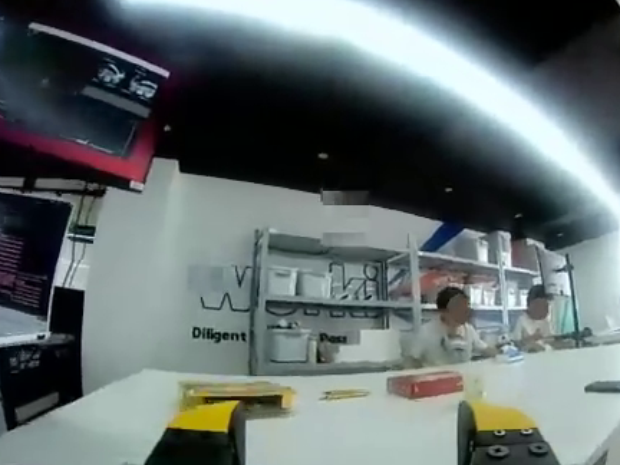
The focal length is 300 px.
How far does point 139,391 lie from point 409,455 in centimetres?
68.7

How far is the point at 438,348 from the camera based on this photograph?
1.577 m

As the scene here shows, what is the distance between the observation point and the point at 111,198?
8.780 feet

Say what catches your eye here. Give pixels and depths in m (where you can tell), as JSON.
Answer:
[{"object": "small pale cup", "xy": [472, 379], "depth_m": 0.585}, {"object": "flat yellow box", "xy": [238, 393], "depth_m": 0.541}, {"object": "red box", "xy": [425, 383], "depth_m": 0.705}, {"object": "dark phone", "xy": [613, 385]}, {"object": "small yellow pouch", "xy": [345, 393], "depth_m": 0.800}]

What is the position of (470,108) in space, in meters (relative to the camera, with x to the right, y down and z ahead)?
(1.421, -1.209, 2.376)

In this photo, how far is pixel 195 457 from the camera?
0.073 metres

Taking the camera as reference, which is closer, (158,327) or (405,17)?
(405,17)

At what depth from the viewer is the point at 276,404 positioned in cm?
58.4

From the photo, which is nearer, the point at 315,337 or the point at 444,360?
the point at 444,360

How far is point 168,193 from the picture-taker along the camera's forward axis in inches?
114.98

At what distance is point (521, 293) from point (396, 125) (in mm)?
2989

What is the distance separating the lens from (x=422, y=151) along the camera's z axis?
10.011ft

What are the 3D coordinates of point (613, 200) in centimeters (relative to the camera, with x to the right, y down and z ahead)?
(433.3, -66.8, 273.0)

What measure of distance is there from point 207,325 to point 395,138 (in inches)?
101.88

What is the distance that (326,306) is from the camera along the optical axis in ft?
9.406

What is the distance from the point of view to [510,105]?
1976 millimetres

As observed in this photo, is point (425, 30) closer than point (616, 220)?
Yes

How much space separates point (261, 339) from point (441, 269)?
7.596ft
